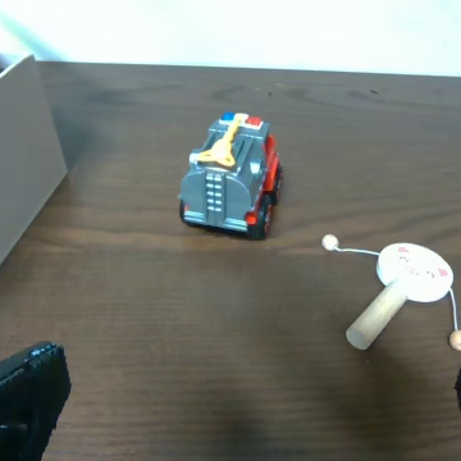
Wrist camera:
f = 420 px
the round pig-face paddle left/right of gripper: right
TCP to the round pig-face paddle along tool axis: 164 mm
